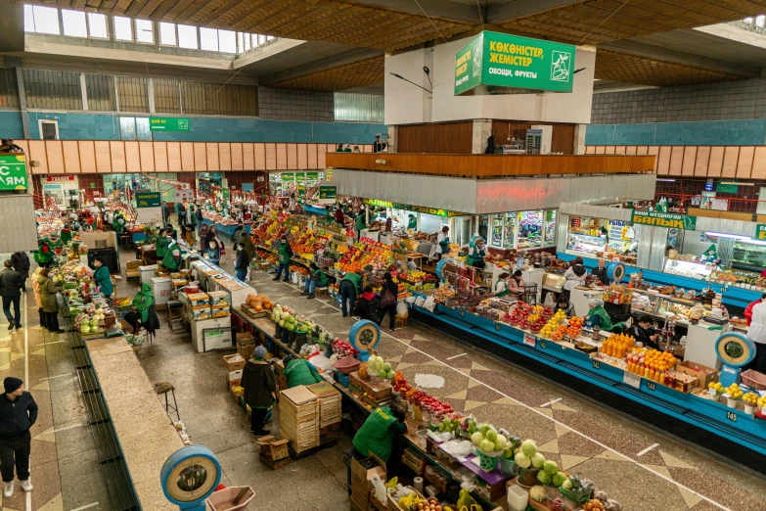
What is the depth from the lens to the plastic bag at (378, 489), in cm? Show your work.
Edges: (376, 474), (383, 504)
True size parallel to the image plane ≈ 34.2 cm
Size in the image = sqrt((383 - 376)^2 + (504 - 474)^2) = 31 px
Focal length ≈ 490 px
Distance = focal length * true size / size in the image = 490 * 34.2 / 31 = 540.6 cm
